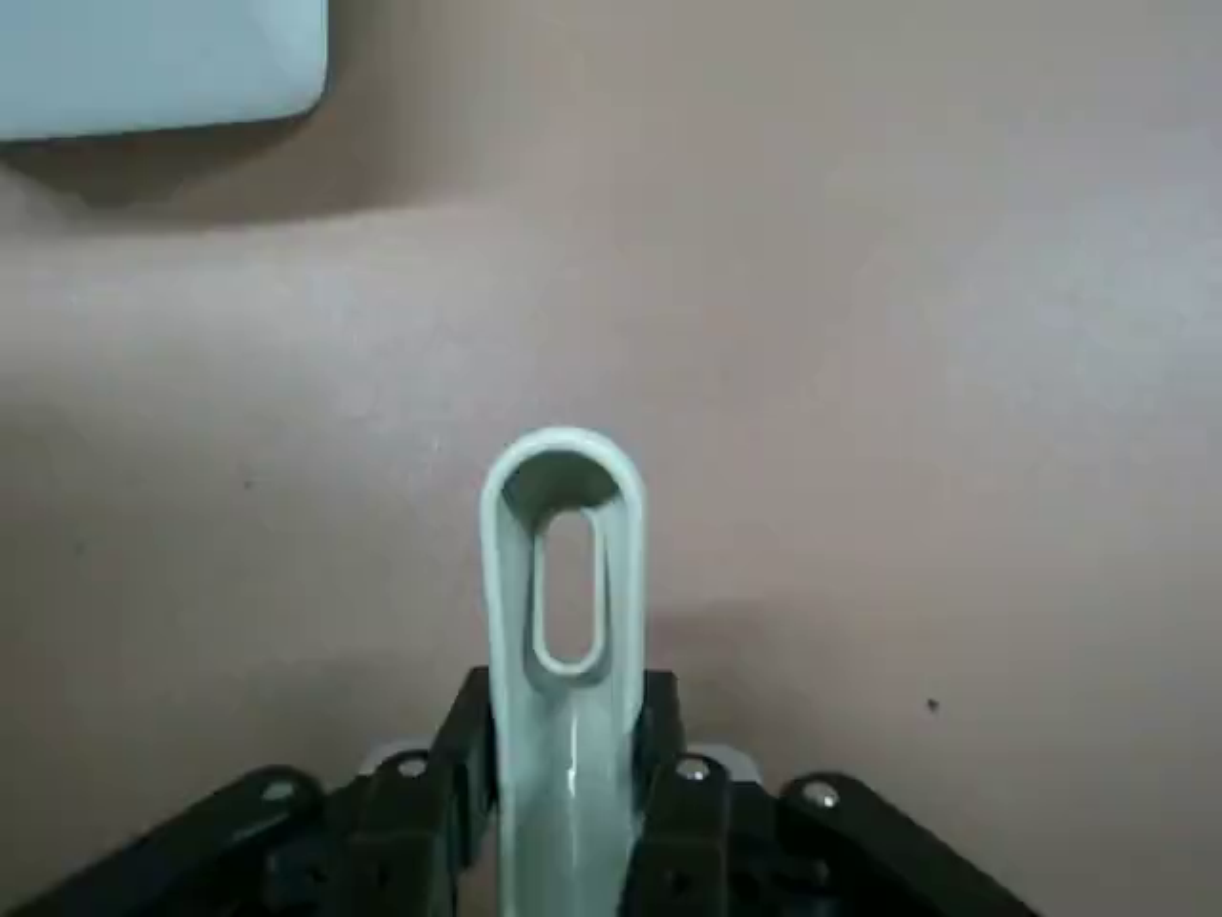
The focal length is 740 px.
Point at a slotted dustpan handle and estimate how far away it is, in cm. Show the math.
Pixel: (566, 715)
Opposite edges: (491, 672), (642, 672)
Span in the image = 642 - 491 = 151 px
Physical span ~ 2.8 cm
Depth = focal length * physical span / span in the image = 740 * 2.8 / 151 = 13.7 cm
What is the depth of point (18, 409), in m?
0.251
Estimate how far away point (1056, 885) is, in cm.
21.7
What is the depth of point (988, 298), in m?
0.252
